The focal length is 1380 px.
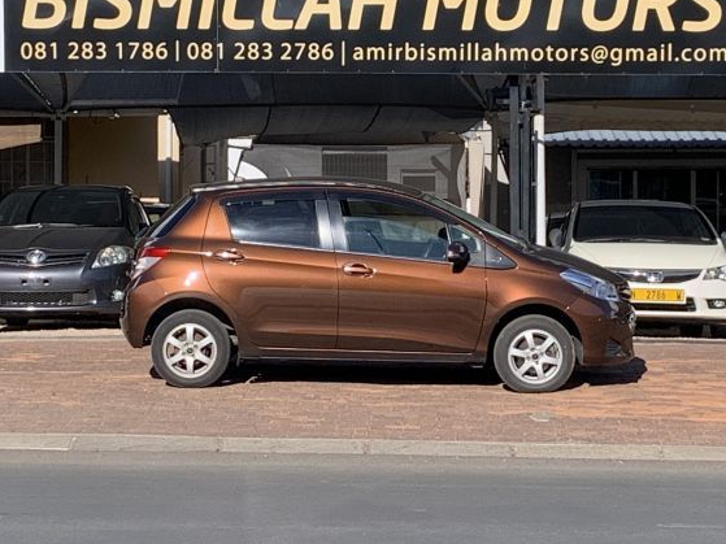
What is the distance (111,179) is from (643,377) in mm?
17213

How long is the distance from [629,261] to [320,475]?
6767 millimetres

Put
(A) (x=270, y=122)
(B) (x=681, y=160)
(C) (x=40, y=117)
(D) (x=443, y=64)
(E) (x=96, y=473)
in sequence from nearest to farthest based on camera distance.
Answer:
1. (E) (x=96, y=473)
2. (D) (x=443, y=64)
3. (A) (x=270, y=122)
4. (C) (x=40, y=117)
5. (B) (x=681, y=160)

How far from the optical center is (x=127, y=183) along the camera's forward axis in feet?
89.6

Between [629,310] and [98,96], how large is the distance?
11.6 m

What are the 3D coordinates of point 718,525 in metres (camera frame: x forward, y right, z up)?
(7.39, 1.90, -1.35)

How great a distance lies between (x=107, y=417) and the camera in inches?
404

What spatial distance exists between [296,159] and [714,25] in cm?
1156

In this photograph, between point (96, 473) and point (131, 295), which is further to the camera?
point (131, 295)

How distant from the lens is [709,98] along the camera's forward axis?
18979mm

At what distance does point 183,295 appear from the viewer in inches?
438

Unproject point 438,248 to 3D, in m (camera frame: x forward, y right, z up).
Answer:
(11.08, 0.60, 0.19)

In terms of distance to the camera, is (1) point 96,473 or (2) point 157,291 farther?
(2) point 157,291

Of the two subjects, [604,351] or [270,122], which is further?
[270,122]

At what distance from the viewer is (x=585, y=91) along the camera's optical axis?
1894cm

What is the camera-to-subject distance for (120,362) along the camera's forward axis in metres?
12.9

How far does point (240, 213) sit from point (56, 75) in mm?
8272

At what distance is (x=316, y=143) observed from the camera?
2209 cm

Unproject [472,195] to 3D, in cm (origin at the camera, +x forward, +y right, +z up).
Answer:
(2481, 196, 138)

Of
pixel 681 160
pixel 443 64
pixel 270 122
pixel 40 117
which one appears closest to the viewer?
pixel 443 64

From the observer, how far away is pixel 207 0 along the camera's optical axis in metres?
14.0

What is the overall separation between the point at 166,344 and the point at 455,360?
7.71 ft

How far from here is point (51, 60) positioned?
14.2m
